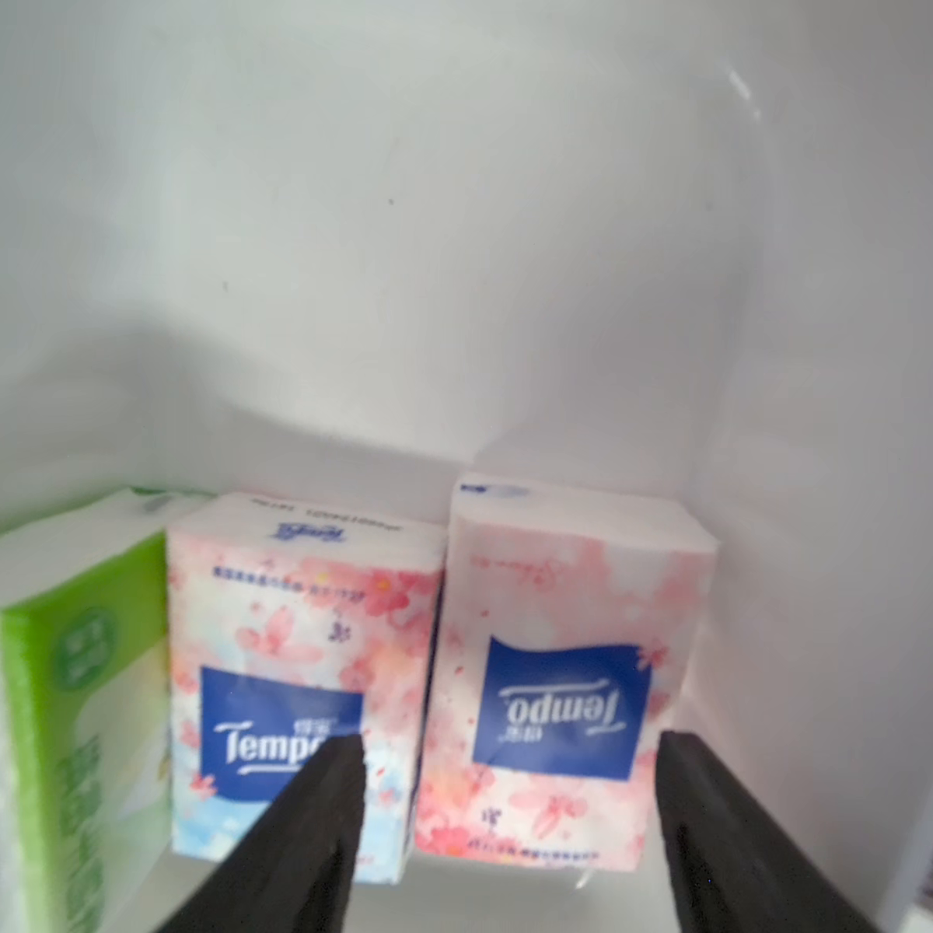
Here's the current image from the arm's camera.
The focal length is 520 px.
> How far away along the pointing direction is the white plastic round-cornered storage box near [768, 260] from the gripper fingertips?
6.2 centimeters
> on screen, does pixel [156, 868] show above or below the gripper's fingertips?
below
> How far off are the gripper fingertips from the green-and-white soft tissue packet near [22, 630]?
8.0 centimeters
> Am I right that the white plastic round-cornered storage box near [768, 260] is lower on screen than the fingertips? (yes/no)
no
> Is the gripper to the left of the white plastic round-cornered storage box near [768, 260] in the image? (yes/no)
yes
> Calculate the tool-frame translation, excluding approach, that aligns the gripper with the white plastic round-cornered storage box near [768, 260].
5.9 centimeters to the right; 7.5 centimeters up
